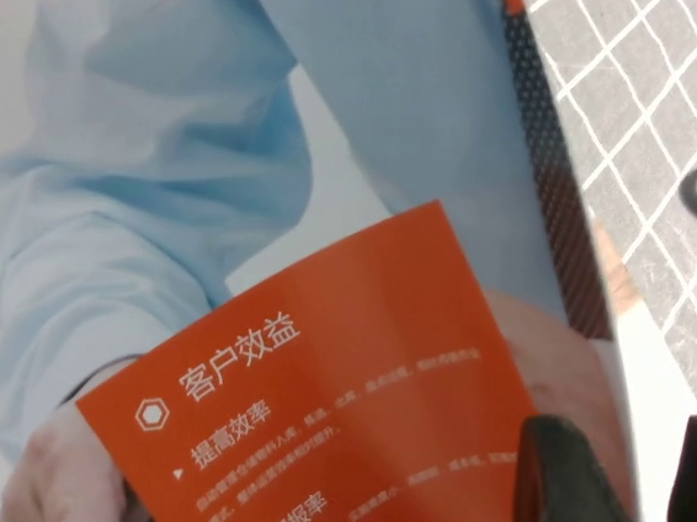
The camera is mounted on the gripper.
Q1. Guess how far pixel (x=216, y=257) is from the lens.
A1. Close to 211 mm.

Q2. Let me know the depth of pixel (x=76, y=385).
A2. Pixel (x=76, y=385) sits about 177 mm away.

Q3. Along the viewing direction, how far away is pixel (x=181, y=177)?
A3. Approximately 210 mm.

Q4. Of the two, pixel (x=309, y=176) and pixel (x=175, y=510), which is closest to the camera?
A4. Pretty sure it's pixel (x=175, y=510).

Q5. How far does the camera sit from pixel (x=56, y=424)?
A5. That's 172 mm.

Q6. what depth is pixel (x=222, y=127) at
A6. I'd estimate 223 mm.

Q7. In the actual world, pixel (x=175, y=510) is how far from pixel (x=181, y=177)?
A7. Around 90 mm, point to point.

